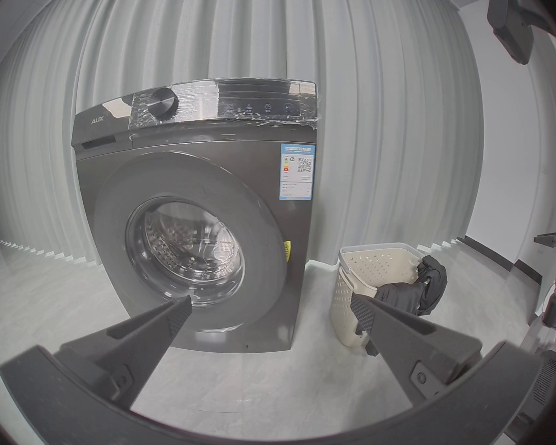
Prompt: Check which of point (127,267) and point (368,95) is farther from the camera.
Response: point (368,95)

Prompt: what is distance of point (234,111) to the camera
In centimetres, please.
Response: about 25 cm

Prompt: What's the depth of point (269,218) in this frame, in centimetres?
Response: about 30 cm

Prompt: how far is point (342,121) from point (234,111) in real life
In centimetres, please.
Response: about 76 cm

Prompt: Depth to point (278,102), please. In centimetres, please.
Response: about 26 cm

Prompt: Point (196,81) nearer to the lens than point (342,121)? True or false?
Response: true

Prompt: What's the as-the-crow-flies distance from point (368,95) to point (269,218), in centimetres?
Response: about 99 cm

